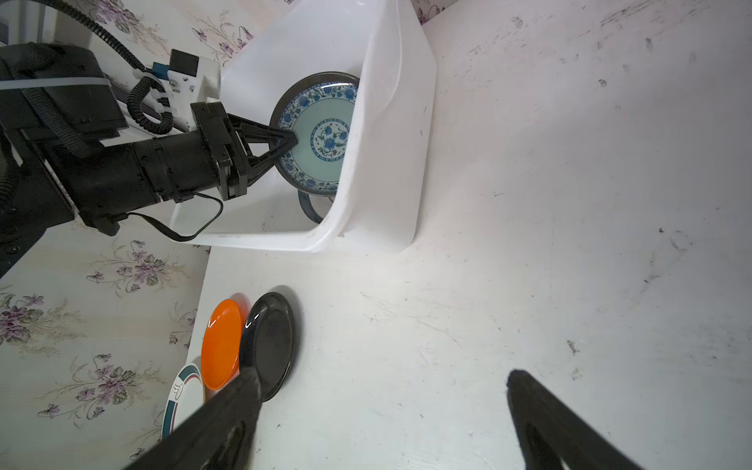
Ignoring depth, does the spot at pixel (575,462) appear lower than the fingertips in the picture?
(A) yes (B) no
(A)
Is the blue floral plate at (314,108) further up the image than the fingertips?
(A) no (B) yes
(B)
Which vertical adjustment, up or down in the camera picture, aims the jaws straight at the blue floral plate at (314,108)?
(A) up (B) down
(A)
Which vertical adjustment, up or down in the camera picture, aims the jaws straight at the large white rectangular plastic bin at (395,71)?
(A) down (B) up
(B)
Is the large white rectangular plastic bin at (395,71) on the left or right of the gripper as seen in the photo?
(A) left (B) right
(B)
